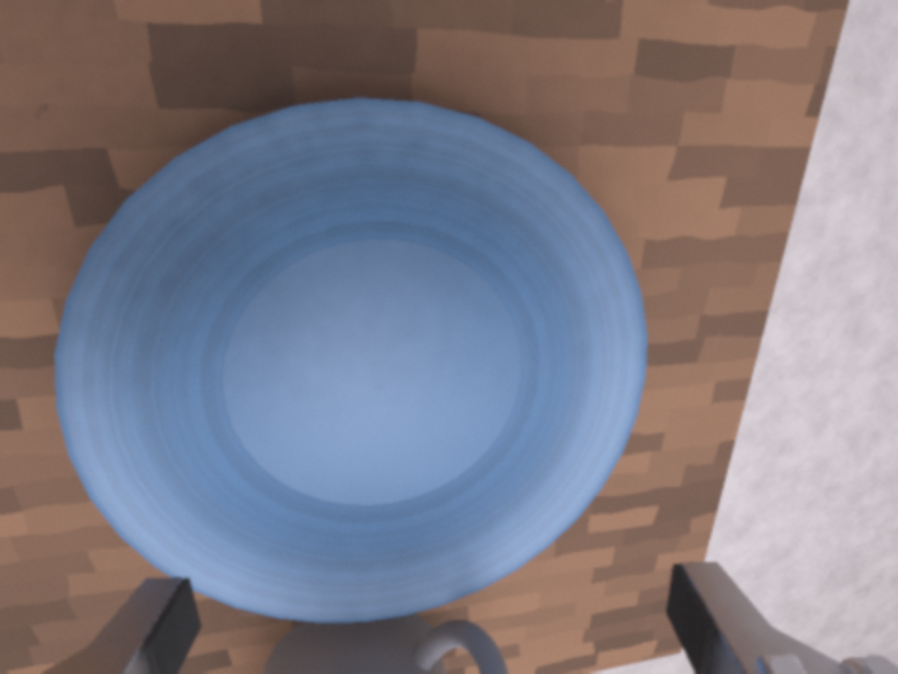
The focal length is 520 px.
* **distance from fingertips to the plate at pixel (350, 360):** 0.09 m.
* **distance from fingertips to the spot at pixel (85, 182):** 0.14 m.
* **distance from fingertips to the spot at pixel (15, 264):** 0.15 m.
